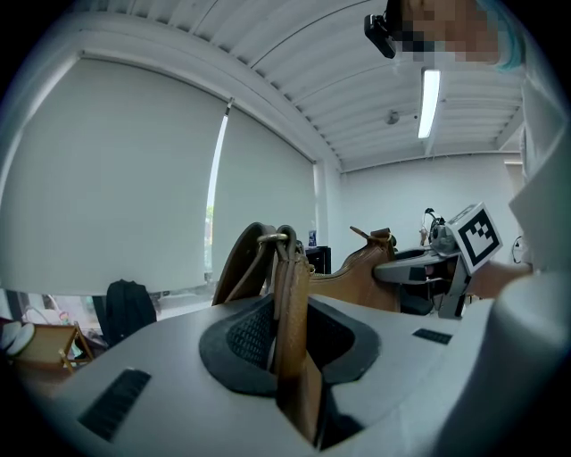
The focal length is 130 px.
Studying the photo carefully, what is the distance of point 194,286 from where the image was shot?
87.2 centimetres

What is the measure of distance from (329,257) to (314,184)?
5.665 feet

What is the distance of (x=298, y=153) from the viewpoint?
212.0 centimetres

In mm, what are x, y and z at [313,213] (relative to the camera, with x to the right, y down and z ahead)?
(486, -229, 2330)

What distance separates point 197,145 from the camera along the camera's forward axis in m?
0.91

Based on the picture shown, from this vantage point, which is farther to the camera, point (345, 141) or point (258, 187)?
point (345, 141)

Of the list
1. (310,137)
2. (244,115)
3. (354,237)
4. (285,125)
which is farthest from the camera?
(354,237)

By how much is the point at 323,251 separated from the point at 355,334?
1157mm

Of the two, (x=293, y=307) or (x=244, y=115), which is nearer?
(x=293, y=307)

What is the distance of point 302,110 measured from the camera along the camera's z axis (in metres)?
1.63

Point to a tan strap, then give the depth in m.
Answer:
[290,312], 0.079 m

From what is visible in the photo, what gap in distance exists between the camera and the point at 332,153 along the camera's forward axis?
105.76 inches

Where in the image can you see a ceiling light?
(429, 97)

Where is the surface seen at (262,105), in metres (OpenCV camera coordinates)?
(-0.280, -1.461, 1.286)

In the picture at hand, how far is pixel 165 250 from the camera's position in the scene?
0.74 m

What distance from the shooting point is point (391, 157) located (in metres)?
2.36

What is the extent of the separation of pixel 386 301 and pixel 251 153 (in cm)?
158.5

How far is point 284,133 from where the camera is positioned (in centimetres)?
172.4

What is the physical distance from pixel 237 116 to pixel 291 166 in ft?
3.27
